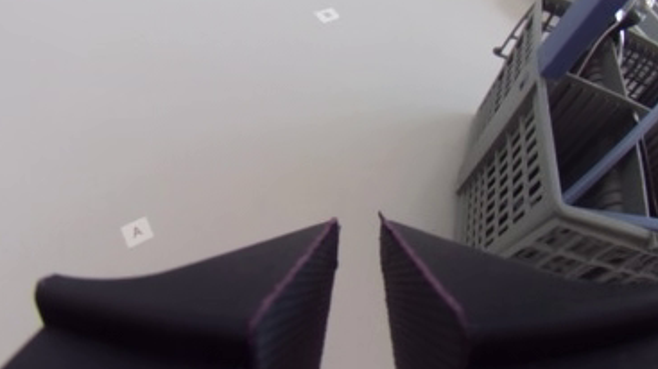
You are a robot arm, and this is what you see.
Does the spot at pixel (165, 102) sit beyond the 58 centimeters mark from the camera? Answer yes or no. No
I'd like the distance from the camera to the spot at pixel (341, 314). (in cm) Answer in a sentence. The spot at pixel (341, 314) sits 21.8 centimeters from the camera.
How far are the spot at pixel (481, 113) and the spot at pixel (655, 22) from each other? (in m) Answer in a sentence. distance from the spot at pixel (481, 113) to the spot at pixel (655, 22) is roughly 0.319 meters
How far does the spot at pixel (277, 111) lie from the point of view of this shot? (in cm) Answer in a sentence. The distance from the camera to the spot at pixel (277, 111) is 27.6 centimeters.
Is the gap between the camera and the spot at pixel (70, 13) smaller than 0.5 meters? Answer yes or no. Yes
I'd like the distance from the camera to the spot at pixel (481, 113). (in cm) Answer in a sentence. The range from the camera to the spot at pixel (481, 113) is 26.6 centimeters.
